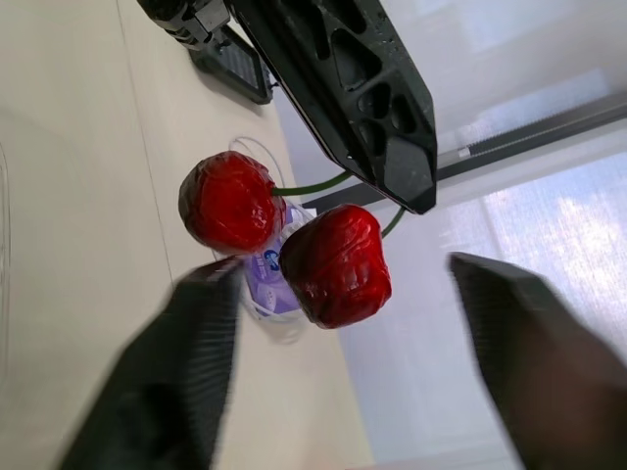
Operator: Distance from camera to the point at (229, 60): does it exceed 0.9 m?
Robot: No.
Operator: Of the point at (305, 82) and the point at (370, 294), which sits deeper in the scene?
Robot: point at (370, 294)
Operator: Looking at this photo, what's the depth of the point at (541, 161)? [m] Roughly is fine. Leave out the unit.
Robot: 0.72
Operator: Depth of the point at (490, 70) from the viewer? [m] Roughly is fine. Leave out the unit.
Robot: 0.75
